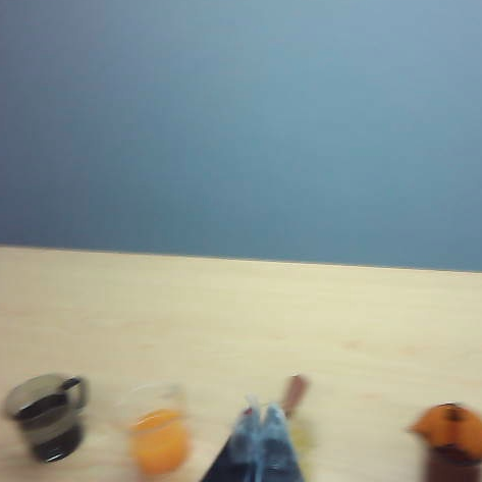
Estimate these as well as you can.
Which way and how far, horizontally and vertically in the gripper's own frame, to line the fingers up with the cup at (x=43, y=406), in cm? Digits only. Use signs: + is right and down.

-24.7, 28.9

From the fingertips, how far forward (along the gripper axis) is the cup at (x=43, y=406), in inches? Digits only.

8.9

